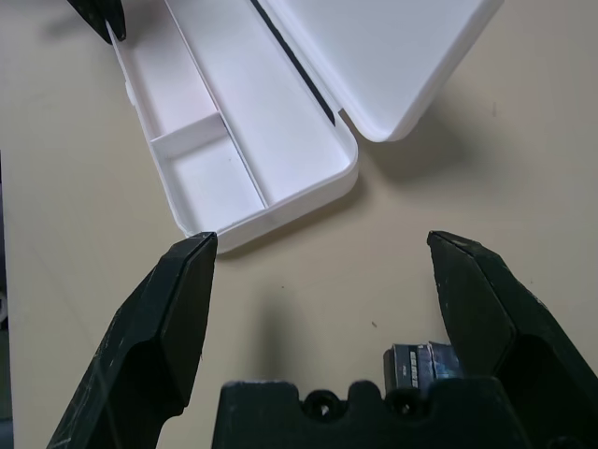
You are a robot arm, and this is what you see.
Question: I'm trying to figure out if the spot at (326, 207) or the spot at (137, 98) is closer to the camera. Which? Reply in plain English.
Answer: In this photo, of the spot at (326, 207) and the spot at (137, 98), the one closer to the camera is the spot at (326, 207).

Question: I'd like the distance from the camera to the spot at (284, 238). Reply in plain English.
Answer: In this image, the depth of the spot at (284, 238) is roughly 16.5 cm.

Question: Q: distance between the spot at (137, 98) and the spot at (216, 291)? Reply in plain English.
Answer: The Euclidean distance from the spot at (137, 98) to the spot at (216, 291) measures 12.0 cm.

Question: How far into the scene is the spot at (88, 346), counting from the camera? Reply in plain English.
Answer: The distance between the lens and the spot at (88, 346) is 14.8 cm.

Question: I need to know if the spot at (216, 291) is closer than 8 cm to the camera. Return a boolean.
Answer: false

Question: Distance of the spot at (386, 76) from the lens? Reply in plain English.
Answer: The camera sees the spot at (386, 76) at a depth of 15.5 cm.

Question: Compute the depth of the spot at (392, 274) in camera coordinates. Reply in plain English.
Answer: Along the camera's viewing axis, the spot at (392, 274) is 15.3 cm out.

